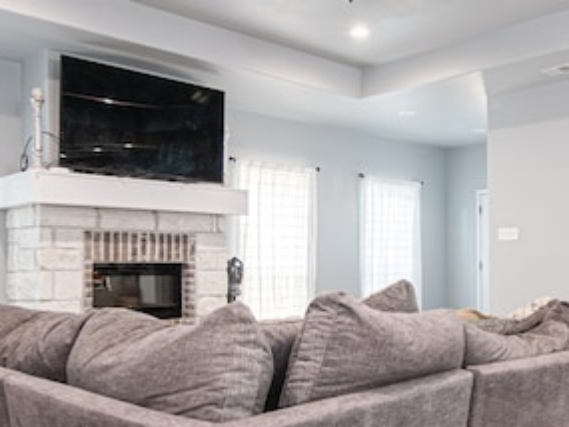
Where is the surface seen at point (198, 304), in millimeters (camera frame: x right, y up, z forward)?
(-679, -740, 5670)

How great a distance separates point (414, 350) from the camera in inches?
78.6

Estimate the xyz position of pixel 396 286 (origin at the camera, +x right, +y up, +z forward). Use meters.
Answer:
(0.42, -0.27, 2.57)

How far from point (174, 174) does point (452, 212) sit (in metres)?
4.48

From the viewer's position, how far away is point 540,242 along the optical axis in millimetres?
5583

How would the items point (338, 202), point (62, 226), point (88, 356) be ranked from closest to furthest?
point (88, 356)
point (62, 226)
point (338, 202)

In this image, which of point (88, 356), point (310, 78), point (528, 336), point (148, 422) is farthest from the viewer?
point (310, 78)

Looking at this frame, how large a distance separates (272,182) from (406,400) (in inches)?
203

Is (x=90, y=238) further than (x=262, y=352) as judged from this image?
Yes

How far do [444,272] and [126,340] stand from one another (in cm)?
714

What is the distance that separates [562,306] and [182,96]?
11.6ft

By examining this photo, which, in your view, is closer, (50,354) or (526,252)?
(50,354)

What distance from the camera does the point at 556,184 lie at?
18.1ft

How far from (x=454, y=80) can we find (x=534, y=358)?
351 cm

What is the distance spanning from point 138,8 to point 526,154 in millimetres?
3230

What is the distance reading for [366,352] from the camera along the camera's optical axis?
6.20 ft

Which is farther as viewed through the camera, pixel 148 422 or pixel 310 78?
pixel 310 78

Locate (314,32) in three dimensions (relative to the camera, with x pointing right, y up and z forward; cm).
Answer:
(24, 135, 535)

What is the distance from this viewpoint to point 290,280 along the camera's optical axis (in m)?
7.03

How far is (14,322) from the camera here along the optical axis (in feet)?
8.75

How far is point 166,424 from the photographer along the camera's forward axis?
1641 millimetres

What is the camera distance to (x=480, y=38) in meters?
5.26

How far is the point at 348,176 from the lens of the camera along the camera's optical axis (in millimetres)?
7710
